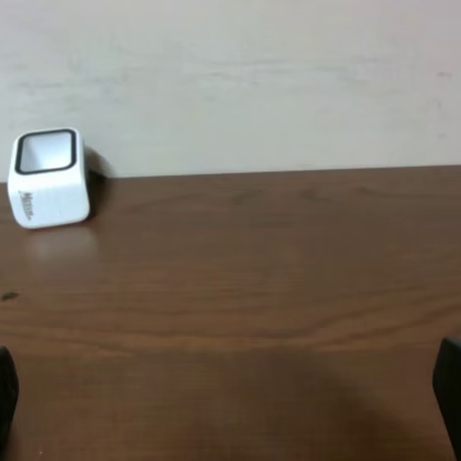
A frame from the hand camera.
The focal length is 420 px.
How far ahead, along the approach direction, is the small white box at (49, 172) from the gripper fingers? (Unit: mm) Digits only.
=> 386
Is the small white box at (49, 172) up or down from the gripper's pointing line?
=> down
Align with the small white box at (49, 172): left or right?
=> left
